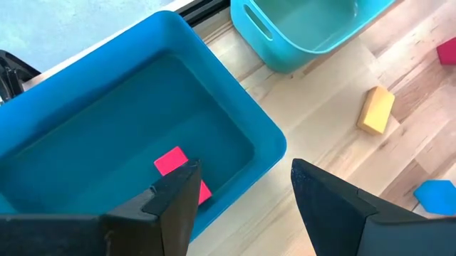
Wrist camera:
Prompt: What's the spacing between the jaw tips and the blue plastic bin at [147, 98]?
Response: About 20.0cm.

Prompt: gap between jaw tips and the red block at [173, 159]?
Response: About 14.0cm.

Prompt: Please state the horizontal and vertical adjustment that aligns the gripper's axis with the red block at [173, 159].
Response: Left: 6.7cm, then down: 5.2cm.

